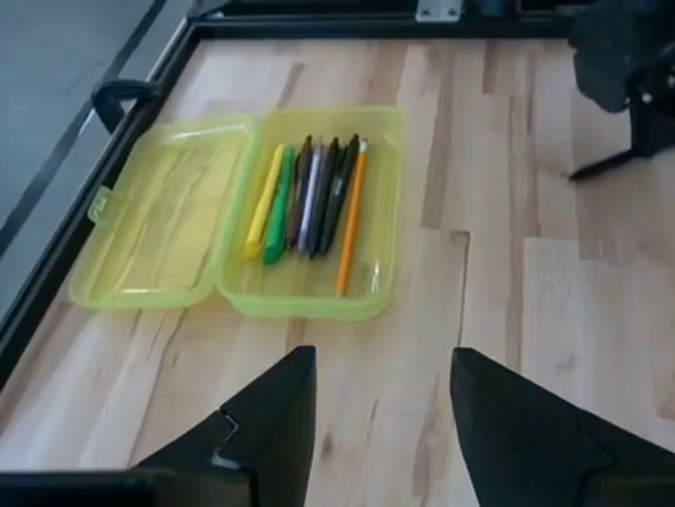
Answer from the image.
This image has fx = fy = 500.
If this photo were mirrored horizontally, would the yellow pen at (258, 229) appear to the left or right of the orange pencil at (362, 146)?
Right.
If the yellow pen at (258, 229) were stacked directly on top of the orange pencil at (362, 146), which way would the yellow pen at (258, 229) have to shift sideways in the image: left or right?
Right.
